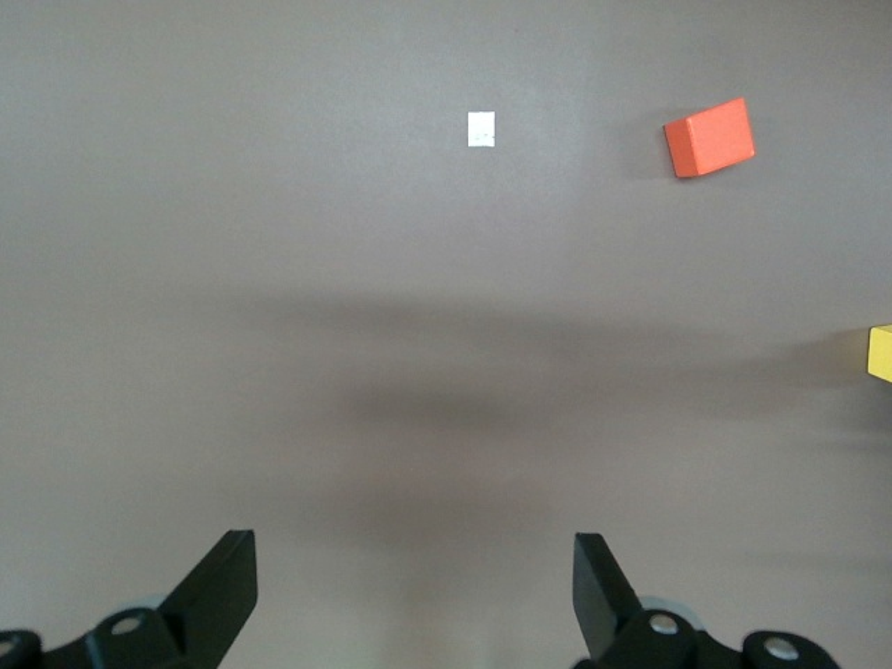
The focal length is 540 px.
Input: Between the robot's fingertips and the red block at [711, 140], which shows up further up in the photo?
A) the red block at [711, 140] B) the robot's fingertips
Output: A)
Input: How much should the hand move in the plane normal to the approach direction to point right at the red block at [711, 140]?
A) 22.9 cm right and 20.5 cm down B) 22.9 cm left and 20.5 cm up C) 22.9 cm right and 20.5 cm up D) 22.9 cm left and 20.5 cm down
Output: C)
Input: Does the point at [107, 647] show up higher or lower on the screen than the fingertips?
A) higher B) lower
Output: B)
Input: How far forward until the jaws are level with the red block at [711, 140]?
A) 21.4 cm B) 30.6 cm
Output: B)
